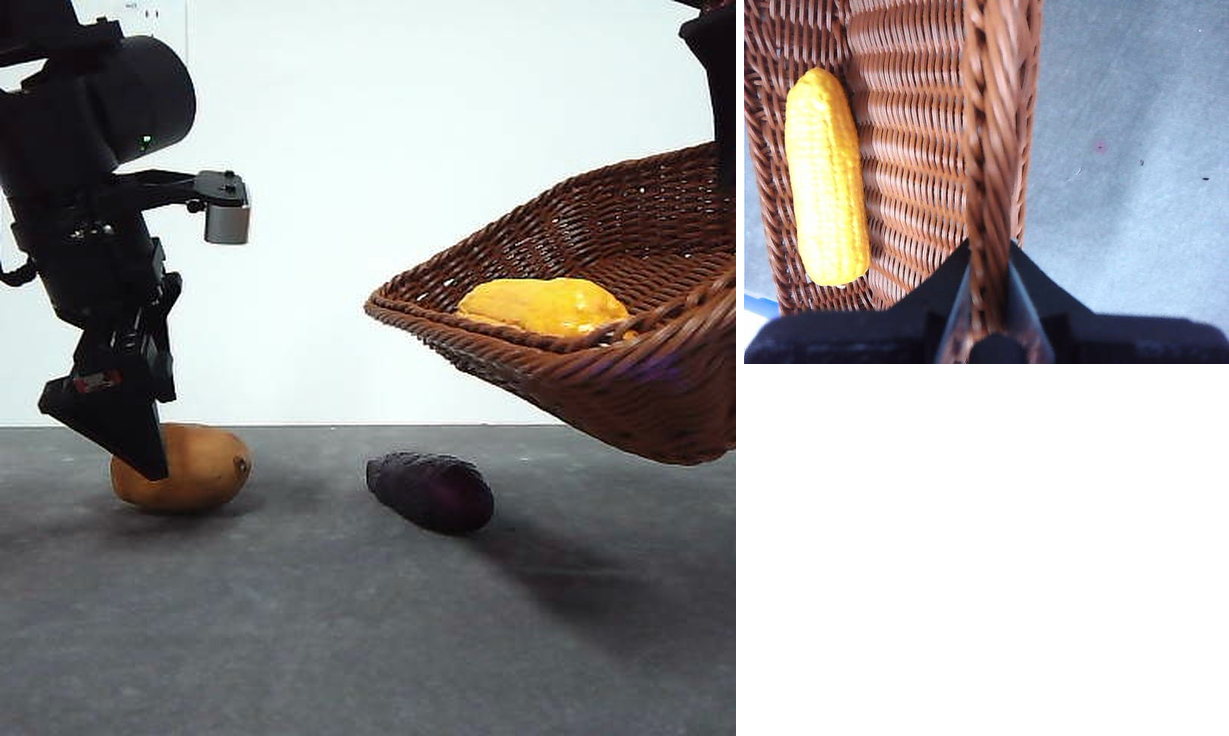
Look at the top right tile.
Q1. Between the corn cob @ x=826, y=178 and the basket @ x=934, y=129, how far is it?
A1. approximately 7.9 centimetres

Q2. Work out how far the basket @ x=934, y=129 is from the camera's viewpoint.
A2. approximately 18.9 centimetres

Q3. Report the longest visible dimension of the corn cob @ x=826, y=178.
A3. approximately 14.1 centimetres

